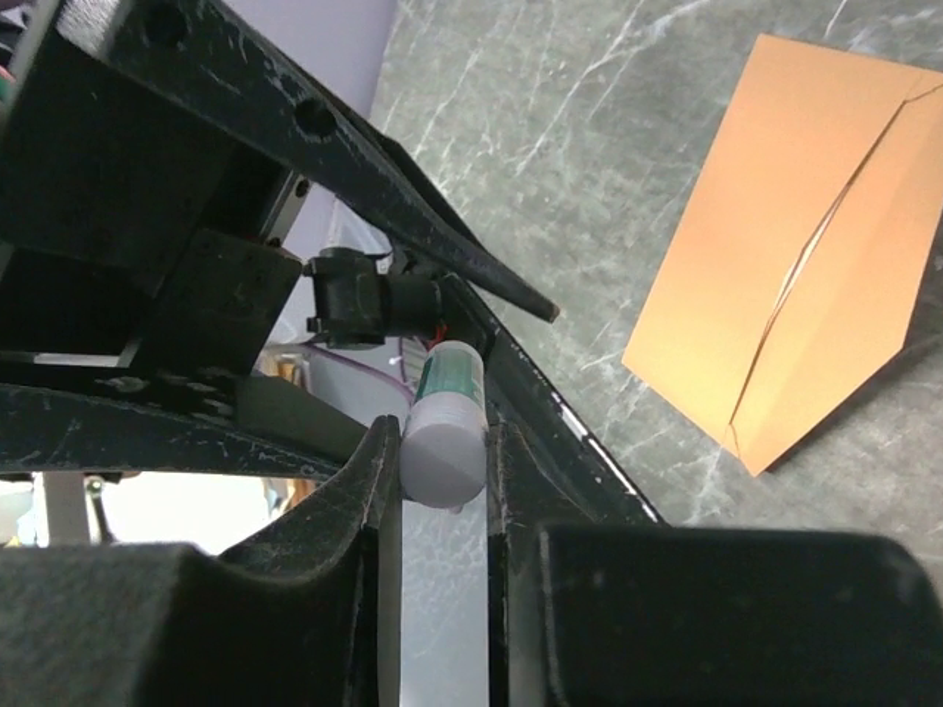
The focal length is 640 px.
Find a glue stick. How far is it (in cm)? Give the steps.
Location: (445, 427)
Edge pixels: (406, 423), (487, 426)
Size in the image = sqrt((487 - 406)^2 + (426 - 423)^2) = 81 px
Physical size ≈ 1.7 cm
Depth = focal length * physical size / size in the image = 640 * 1.7 / 81 = 13.4 cm
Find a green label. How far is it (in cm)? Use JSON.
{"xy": [450, 367], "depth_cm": 16.8}
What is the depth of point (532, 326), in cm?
53.9
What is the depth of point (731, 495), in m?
0.39
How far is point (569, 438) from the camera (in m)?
0.51
